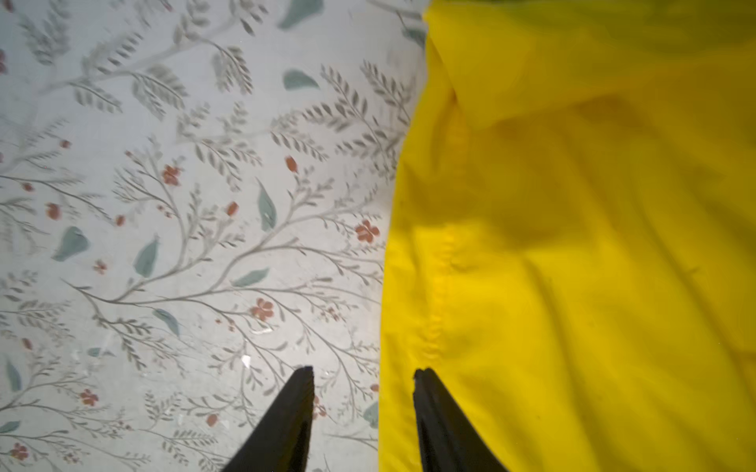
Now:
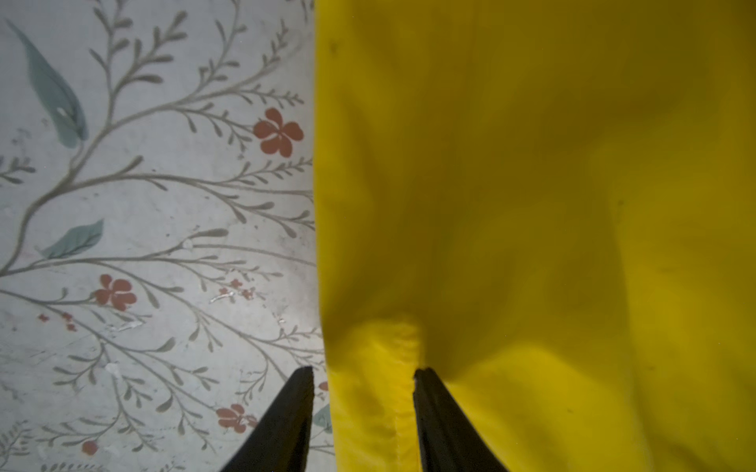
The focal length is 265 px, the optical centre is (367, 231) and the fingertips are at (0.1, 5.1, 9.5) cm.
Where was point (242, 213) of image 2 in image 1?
[342, 270]
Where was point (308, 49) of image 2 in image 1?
[386, 196]
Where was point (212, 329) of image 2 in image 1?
[311, 338]
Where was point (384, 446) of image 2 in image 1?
[412, 433]
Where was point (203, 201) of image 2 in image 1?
[323, 262]
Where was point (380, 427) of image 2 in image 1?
[410, 417]
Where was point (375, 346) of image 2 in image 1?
[410, 357]
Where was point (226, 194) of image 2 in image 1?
[336, 259]
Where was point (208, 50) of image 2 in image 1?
[340, 193]
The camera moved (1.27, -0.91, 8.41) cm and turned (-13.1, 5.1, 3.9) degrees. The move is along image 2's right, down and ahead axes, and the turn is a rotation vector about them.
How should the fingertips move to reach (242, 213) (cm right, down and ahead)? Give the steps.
Same point in image 1: (342, 270)
Lens distortion: small
With the camera's turn undone = (342, 270) rotated by (13.1, -5.1, -3.9) degrees = (319, 212)
Shift in x = 319 − 242 = 77 px
Pixels from centre = 319 − 367 = -48 px
Depth = (focal length × move right − pixels from centre × move ahead) / shift = (265 × 1.27 − (-48) × 8.41) / 77 = (336.55 − (-403.68)) / 77 = 740.23 / 77 = 9.6 cm
Right of the camera = (x − centre x) × depth / focal length = (242 − 367) × 9.6 / 265 = -4.5 cm
Down from the camera = (y − centre y) × depth / focal length = (213 − 231) × 9.6 / 265 = -0.7 cm
Offset = (right, down, depth) − fingertips = (-4.5, -0.7, 9.6) − (0.1, 5.1, 9.5) = (-4.6, -5.8, 0.1) cm
Would closing now pinch that exact spot? no
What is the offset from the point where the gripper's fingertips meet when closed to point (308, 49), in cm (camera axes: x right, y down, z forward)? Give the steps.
Same point in image 1: (386, 196)
Lens distortion: small, but non-square pixels can throw off triangulation
Estimated depth ≈ 8.1 cm
Right of the camera ≈ -1.8 cm
Down from the camera ≈ -5.2 cm
Offset = (right, down, depth) − fingertips = (-1.8, -5.2, 8.1) − (0.1, 5.1, 9.5) = (-1.9, -10.3, -1.4) cm
Would closing now pinch that exact spot? no
